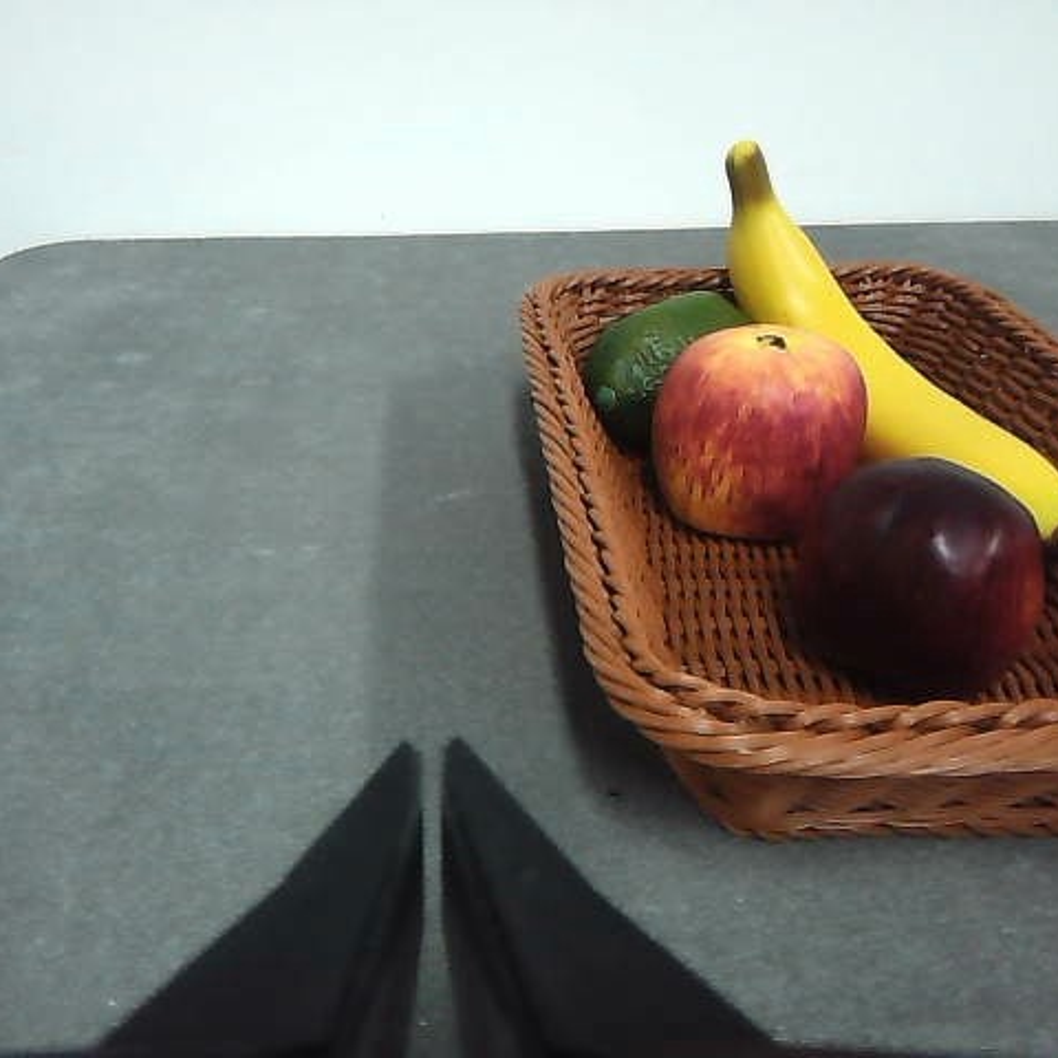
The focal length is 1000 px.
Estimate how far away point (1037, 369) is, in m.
0.366
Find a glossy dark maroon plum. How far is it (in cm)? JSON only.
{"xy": [918, 578], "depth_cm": 24.7}
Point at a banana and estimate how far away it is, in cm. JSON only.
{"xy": [781, 281], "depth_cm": 39.4}
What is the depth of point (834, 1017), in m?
0.216
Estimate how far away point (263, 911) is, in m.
0.084
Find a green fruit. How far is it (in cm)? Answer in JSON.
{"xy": [633, 351], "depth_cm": 38.6}
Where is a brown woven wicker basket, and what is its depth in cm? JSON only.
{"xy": [785, 750], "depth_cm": 20.4}
